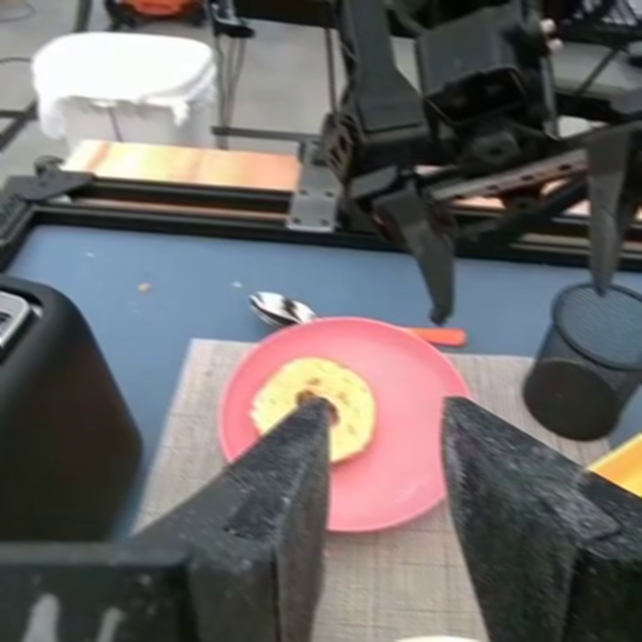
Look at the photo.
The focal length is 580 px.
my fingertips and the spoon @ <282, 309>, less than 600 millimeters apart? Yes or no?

yes

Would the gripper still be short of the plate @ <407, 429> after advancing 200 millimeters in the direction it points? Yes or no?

yes

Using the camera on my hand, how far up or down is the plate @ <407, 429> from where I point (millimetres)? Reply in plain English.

Around 184 millimeters down, I think.

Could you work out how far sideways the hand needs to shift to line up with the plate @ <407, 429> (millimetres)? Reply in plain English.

Roughly 41 millimeters right.

